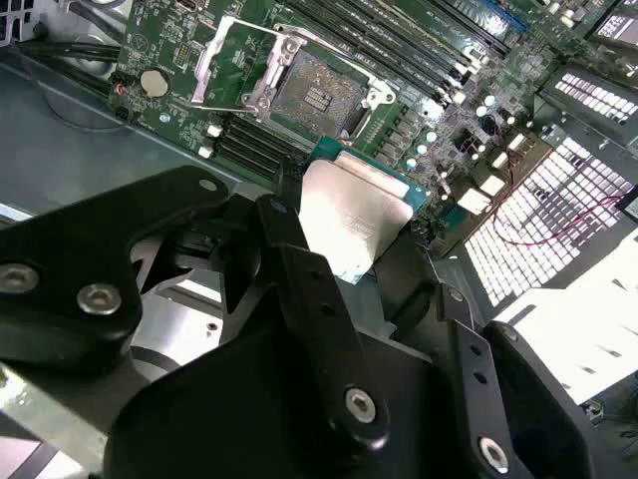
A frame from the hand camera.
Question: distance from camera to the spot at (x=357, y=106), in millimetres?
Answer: 305 millimetres

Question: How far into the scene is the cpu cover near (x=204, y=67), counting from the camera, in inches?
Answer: 9.5 inches

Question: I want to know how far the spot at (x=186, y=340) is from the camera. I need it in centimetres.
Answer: 40.6 centimetres

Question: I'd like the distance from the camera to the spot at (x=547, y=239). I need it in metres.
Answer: 0.252 metres

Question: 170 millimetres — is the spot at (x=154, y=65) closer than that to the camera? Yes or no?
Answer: no

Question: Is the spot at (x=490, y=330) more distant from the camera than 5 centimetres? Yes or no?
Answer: yes

